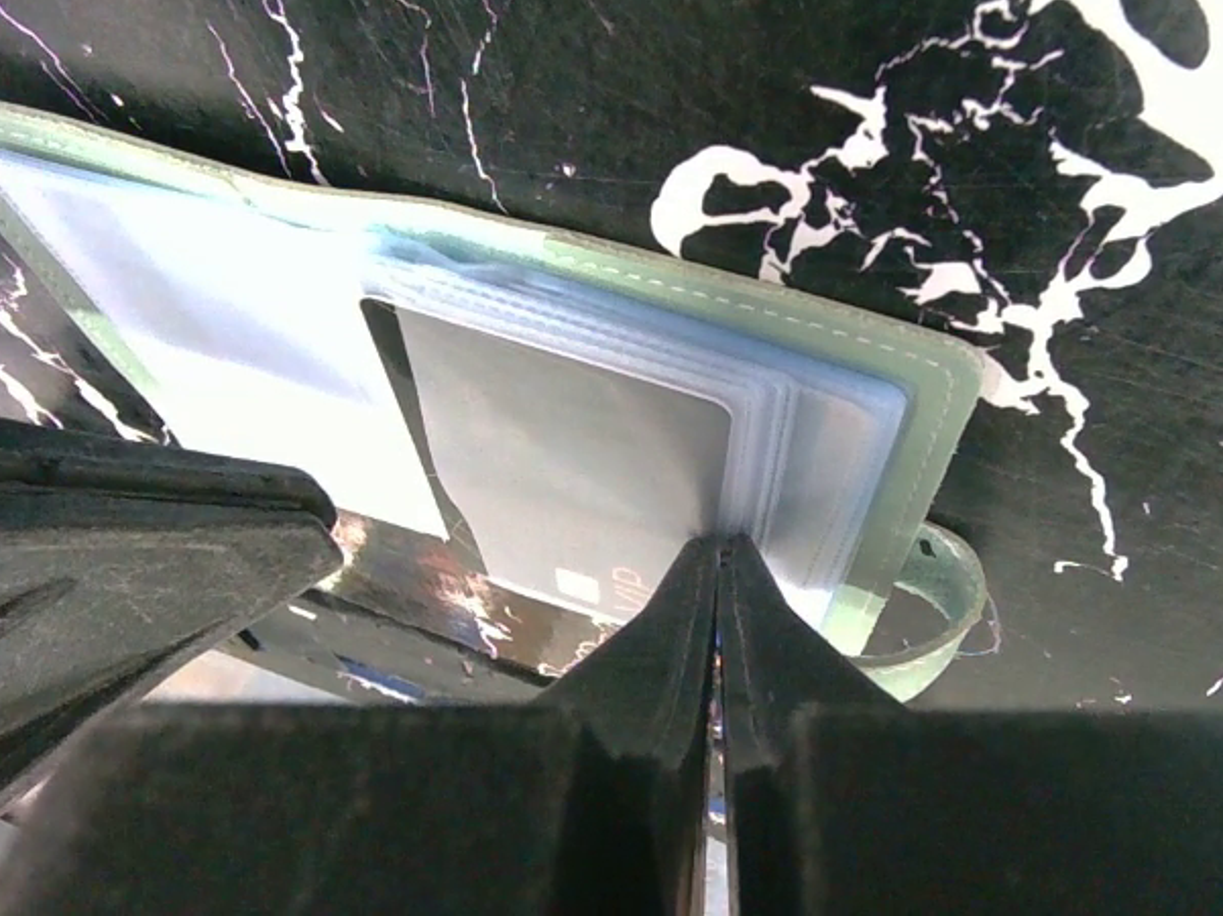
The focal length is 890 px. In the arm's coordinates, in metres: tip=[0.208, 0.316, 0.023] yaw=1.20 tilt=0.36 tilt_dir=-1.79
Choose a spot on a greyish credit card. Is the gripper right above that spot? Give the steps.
Greyish credit card: at (572, 448)
Spot straight below the gripper: (736, 502)
Offset right in the picture ≈ -0.025 m
Offset up in the picture ≈ 0.015 m
Picture right, in the arm's axes = (cos(yaw), sin(yaw)) = (cos(1.20), sin(1.20)) = (0.362, 0.932)
Picture up, in the arm's axes = (-sin(yaw), cos(yaw)) = (-0.932, 0.362)
Move = offset right * picture right + offset up * picture up = -0.025 * (0.362, 0.932) + 0.015 * (-0.932, 0.362) = (-0.023, -0.018) m
Goal = tip + move = (0.208, 0.316) + (-0.023, -0.018) = (0.185, 0.298) m
Length of the move = sqrt((-0.023)^2 + (-0.018)^2) = 0.029 m
Lined up (within 0.02 m)? 0.029 >= 0.02, so no
